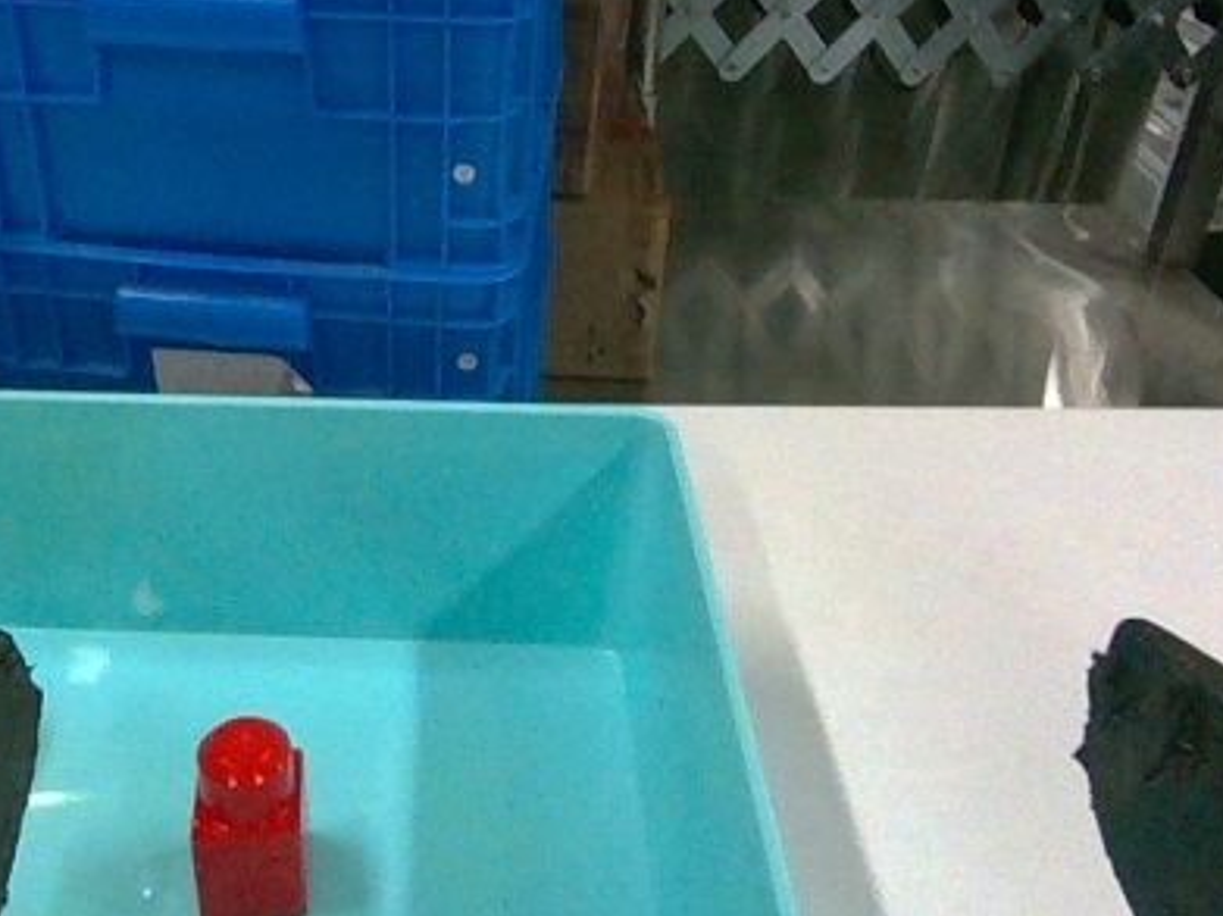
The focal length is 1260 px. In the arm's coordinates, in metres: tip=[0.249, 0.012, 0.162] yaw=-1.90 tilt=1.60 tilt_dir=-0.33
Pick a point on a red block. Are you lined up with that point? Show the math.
Red block: at (248, 830)
Spot straight below the gripper: below the image
Error right in the image ~ -0.057 m
Error up in the image ~ 0.162 m
Image right, in the arm's axes = (cos(yaw), sin(yaw)) = (cos(-1.90), sin(-1.90)) = (-0.323, -0.946)
Image up, in the arm's axes = (-sin(yaw), cos(yaw)) = (0.946, -0.323)
Move = error right * image right + error up * image up = -0.057 * (-0.323, -0.946) + 0.162 * (0.946, -0.323) = (0.172, 0.002) m
New position = tip + move = (0.249, 0.012) + (0.172, 0.002) = (0.421, 0.014) m
Distance to move = sqrt(0.172**2 + 0.002**2) = 0.172 m
Lined up (within 0.02 m)? 0.172 >= 0.02, so no
